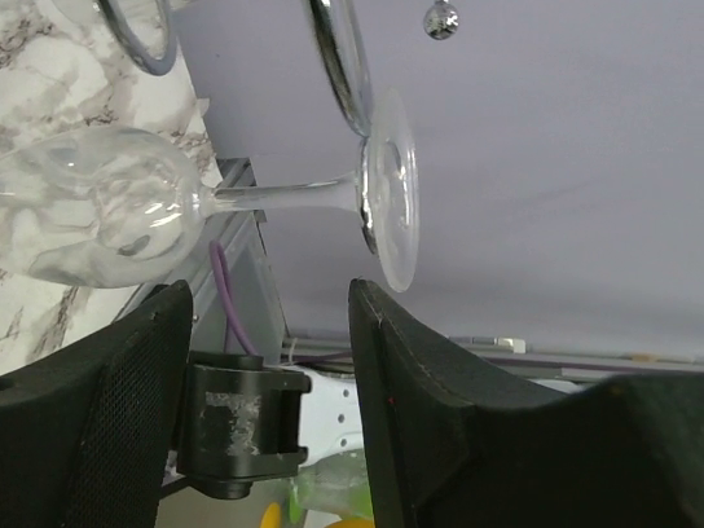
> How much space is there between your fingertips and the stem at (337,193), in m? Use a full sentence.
The stem at (337,193) lies roughly 0.044m from the fingertips.
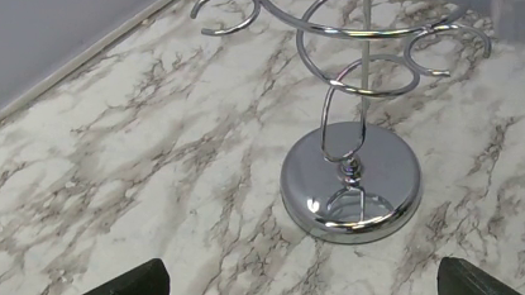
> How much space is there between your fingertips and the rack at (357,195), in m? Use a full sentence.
The rack at (357,195) lies roughly 0.350m from the fingertips.
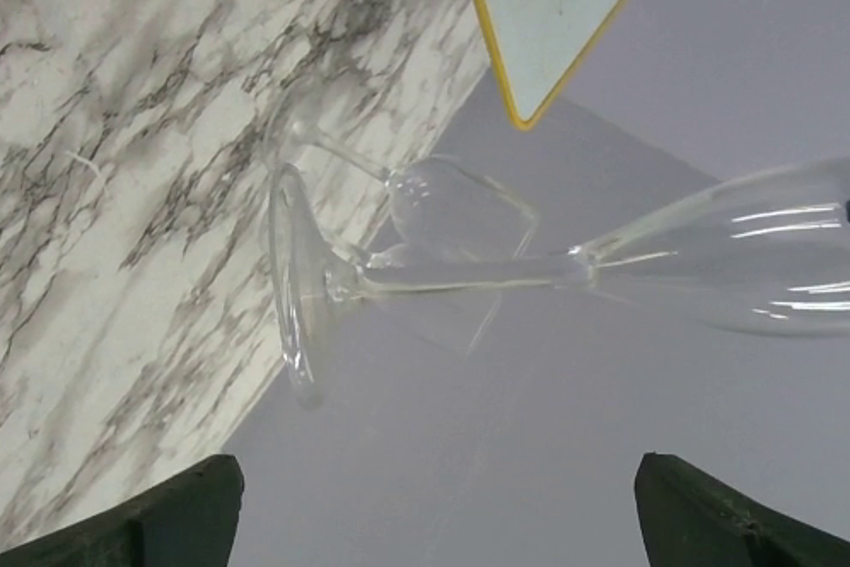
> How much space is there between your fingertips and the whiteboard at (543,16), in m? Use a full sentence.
The whiteboard at (543,16) lies roughly 0.411m from the fingertips.
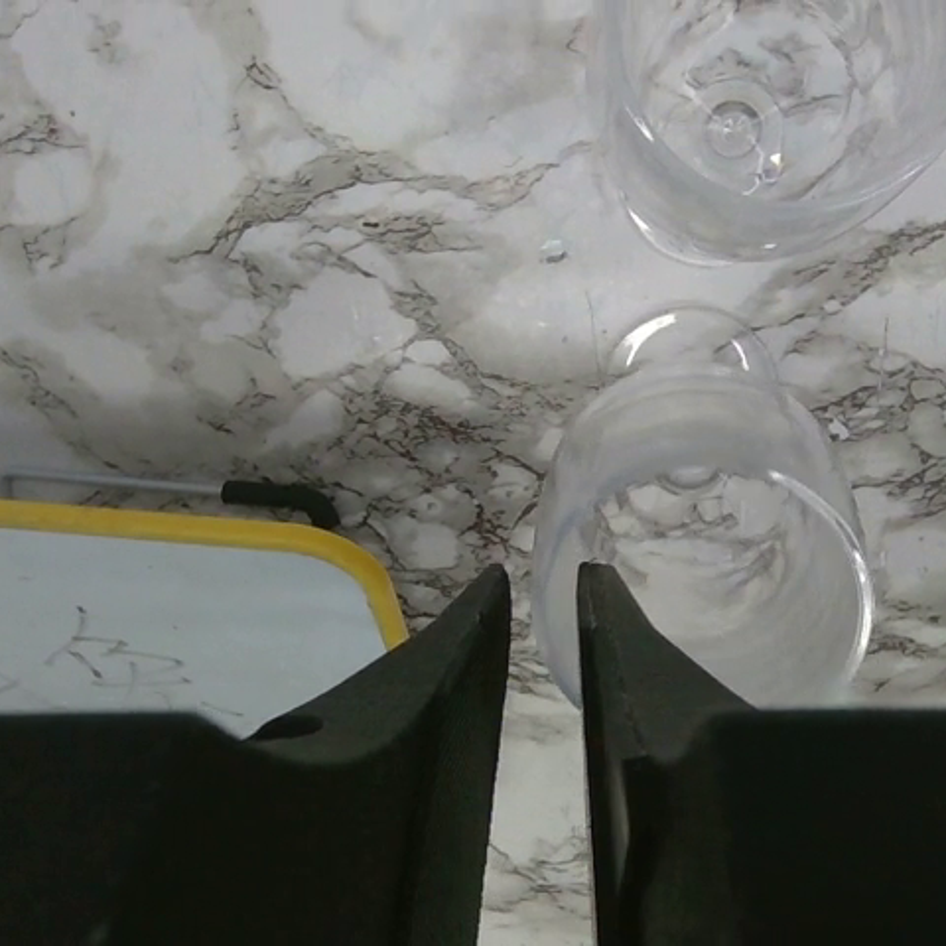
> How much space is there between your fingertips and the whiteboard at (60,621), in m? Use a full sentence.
The whiteboard at (60,621) lies roughly 0.164m from the fingertips.
